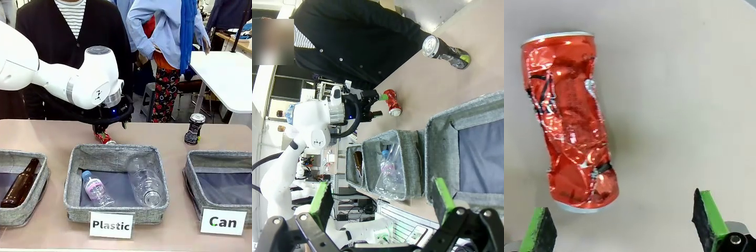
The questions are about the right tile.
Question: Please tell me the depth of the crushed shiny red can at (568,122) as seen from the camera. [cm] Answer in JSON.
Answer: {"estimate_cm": 16}

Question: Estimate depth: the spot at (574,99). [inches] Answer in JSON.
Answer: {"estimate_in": 6}

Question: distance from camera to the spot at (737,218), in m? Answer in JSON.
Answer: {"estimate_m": 0.27}

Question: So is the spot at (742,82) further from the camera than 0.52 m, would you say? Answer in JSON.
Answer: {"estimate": false}

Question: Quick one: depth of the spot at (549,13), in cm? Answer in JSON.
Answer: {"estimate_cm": 18}

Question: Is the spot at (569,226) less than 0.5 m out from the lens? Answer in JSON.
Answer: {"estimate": true}

